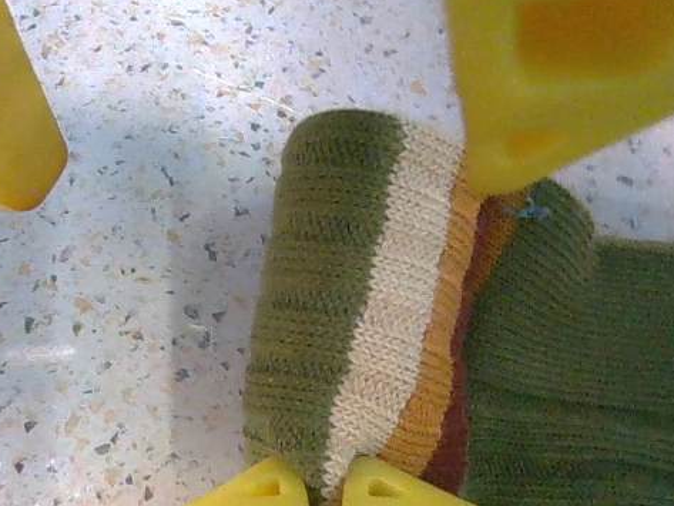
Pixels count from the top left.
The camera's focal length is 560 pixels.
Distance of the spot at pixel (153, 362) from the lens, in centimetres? about 12.3 cm
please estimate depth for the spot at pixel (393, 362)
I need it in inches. about 3.6 in
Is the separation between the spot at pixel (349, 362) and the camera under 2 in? no
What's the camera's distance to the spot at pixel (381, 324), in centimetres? about 9.1 cm
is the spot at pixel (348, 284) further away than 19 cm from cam no
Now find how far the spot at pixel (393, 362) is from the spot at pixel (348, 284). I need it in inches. about 0.6 in
